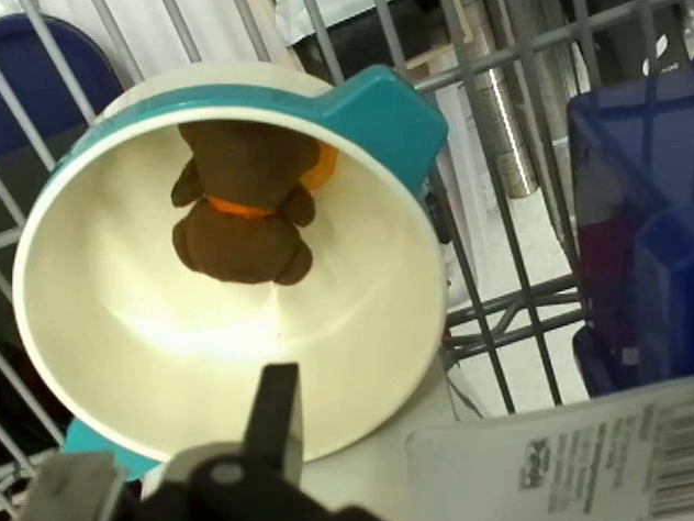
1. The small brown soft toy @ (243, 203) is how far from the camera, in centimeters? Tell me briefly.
The distance between the lens and the small brown soft toy @ (243, 203) is 24.8 cm.
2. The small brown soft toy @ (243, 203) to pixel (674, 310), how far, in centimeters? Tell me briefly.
Pixel (674, 310) lies at a distance from the small brown soft toy @ (243, 203) of about 13.8 cm.
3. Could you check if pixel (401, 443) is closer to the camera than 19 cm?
No
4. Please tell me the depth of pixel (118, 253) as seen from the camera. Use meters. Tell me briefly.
Pixel (118, 253) is at a depth of 0.260 m.
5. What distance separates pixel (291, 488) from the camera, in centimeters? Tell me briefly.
Along the camera's viewing axis, pixel (291, 488) is 10.6 cm out.
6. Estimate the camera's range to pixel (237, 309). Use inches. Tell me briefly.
From the lens, pixel (237, 309) is about 10.7 in away.
